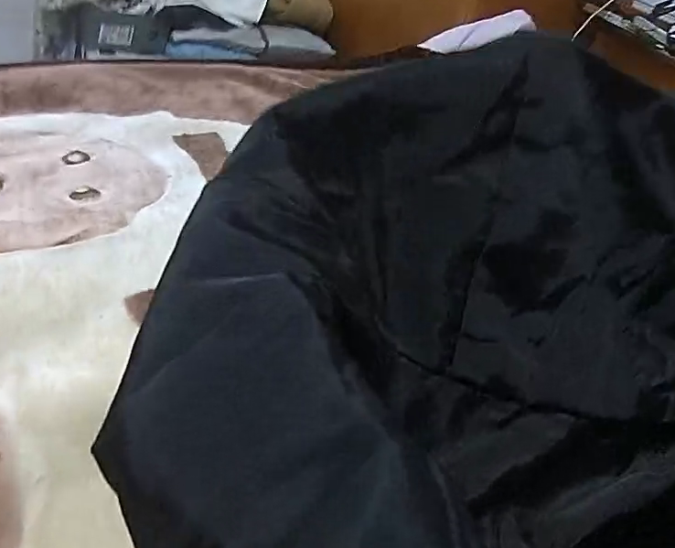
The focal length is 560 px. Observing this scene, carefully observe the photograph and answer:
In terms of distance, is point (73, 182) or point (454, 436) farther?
point (73, 182)

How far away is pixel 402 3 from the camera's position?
1.37 m

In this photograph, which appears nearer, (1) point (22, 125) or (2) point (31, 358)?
(2) point (31, 358)

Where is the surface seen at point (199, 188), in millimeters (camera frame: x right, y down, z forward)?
(-146, -95, 590)

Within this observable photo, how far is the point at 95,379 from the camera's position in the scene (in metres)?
0.33

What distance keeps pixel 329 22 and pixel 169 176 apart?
119.4cm

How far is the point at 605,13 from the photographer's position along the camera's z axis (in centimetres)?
117.4

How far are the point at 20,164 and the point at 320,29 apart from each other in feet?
4.03

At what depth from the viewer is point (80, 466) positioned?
27.9 cm

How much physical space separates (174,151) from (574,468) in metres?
0.60

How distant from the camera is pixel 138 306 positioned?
40.1cm

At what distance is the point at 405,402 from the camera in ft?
0.53

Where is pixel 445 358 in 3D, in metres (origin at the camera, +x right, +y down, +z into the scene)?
(0.034, 0.026, 0.174)

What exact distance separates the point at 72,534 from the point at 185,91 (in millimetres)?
745

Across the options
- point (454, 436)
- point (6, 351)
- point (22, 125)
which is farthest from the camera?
point (22, 125)

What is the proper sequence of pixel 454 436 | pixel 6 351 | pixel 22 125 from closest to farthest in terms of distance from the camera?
1. pixel 454 436
2. pixel 6 351
3. pixel 22 125

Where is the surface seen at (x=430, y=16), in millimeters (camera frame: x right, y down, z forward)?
(226, -638, 1272)

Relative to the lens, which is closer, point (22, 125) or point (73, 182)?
point (73, 182)

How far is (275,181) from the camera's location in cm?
13.8

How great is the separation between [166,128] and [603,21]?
3.637ft

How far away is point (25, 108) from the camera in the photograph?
27.14 inches

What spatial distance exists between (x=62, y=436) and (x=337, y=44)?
158.3 centimetres

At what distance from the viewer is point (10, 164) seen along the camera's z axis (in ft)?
1.81
